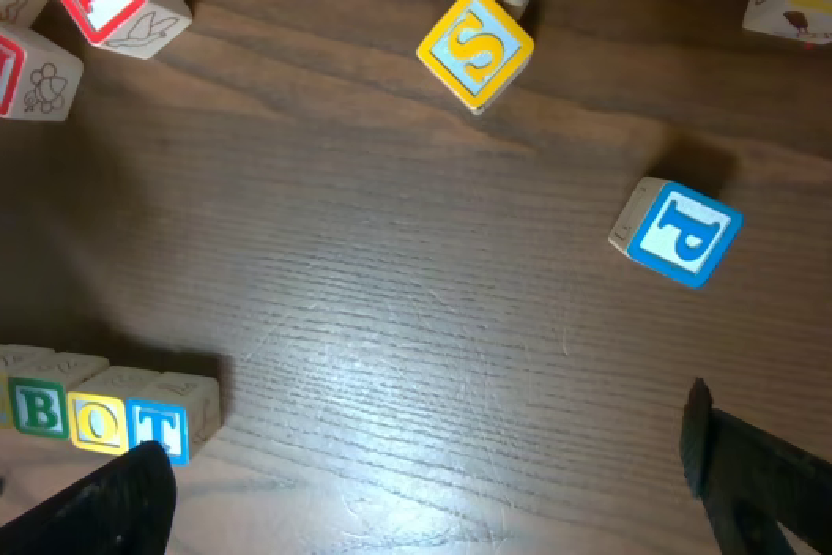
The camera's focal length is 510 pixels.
- tool-frame planar end effector move to the red-lettered cube at (11, 70): left by 15.7 centimetres, up by 6.4 centimetres
- gripper tip distance to the yellow block at (95, 409): 20.3 centimetres
- the red-lettered cube at (11, 70) forward separation from the gripper tips along the approach axis: 14.0 centimetres
